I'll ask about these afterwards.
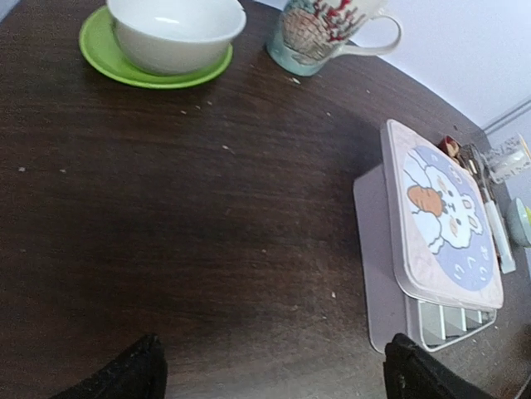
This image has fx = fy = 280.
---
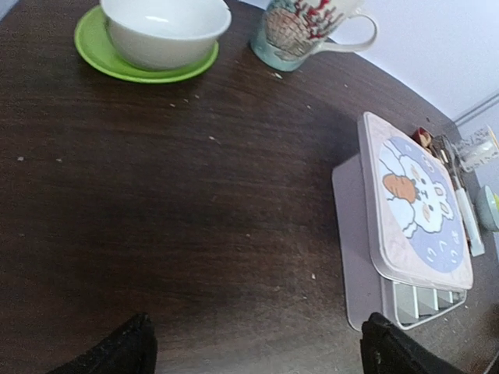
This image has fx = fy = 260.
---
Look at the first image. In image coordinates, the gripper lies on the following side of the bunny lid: left.
